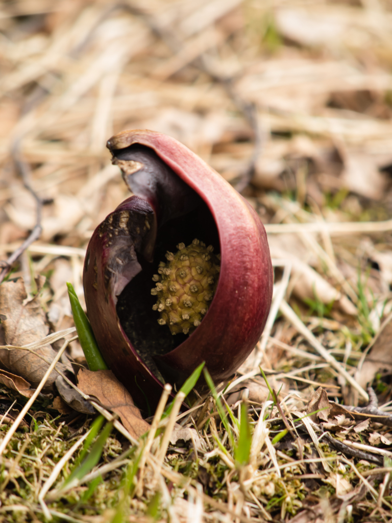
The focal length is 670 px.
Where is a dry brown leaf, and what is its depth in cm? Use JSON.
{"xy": [113, 398], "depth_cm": 25.7}
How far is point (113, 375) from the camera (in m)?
0.26
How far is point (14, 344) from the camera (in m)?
0.28
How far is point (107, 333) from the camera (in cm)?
25.2
